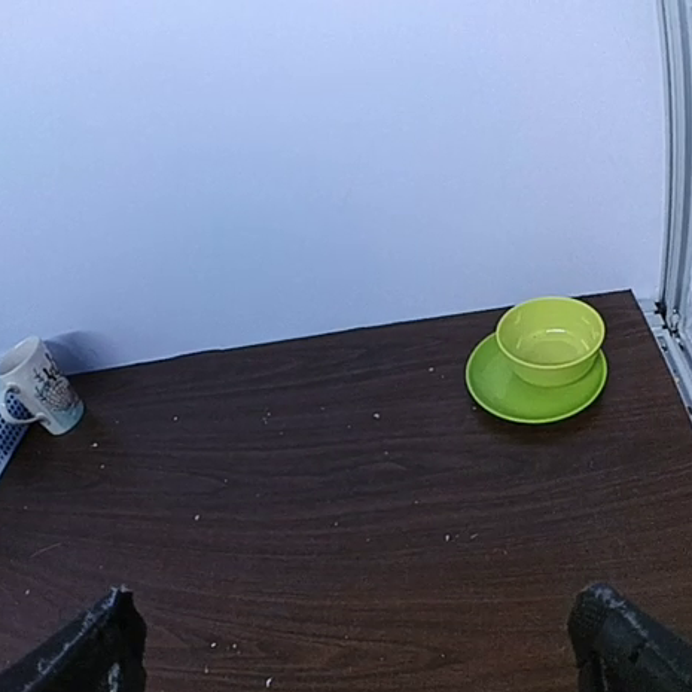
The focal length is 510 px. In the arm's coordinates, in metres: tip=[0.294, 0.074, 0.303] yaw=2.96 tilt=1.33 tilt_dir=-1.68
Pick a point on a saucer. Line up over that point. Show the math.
Saucer: pixel (514, 401)
Going straight down, the gripper lands: below the picture
Error right in the picture ≈ 0.088 m
Error up in the picture ≈ 0.323 m
Picture right, in the arm's axes = (cos(yaw), sin(yaw)) = (cos(2.96), sin(2.96)) = (-0.984, 0.181)
Picture up, in the arm's axes = (-sin(yaw), cos(yaw)) = (-0.181, -0.984)
Move = error right · picture right + error up · picture up = 0.088 · (-0.984, 0.181) + 0.323 · (-0.181, -0.984) = (-0.145, -0.302) m
Target = tip + move = (0.294, 0.074) + (-0.145, -0.302) = (0.149, -0.228) m
Length of the move = √((-0.145)² + (-0.302)²) = 0.335 m
Lined up to begin with (within 0.02 m)? 0.335 ≥ 0.02, so no
